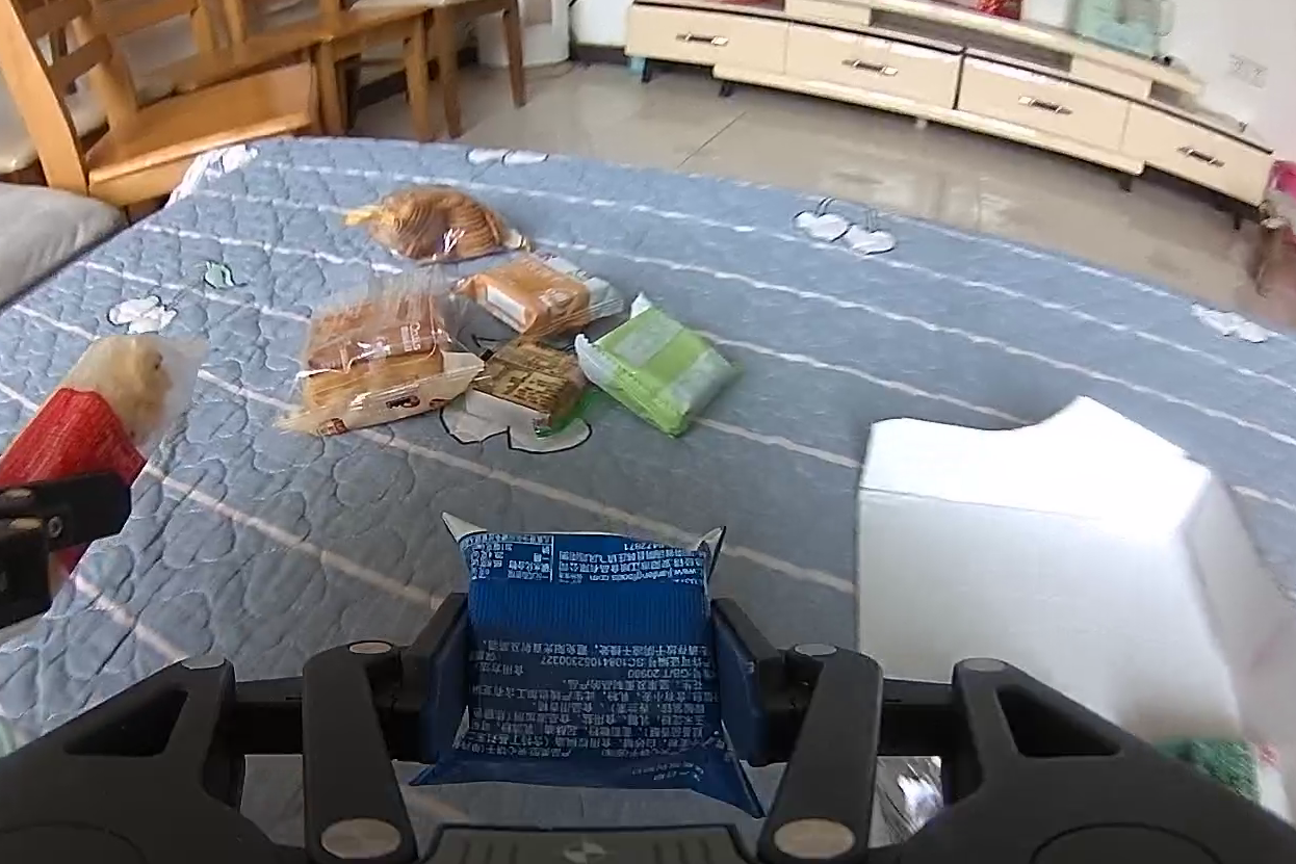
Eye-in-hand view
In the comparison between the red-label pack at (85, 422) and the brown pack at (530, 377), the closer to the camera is the red-label pack.
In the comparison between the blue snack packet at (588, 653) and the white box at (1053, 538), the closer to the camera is the blue snack packet.
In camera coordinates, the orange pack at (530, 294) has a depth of 33.3 cm.
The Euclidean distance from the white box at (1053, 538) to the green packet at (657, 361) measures 16.9 cm.
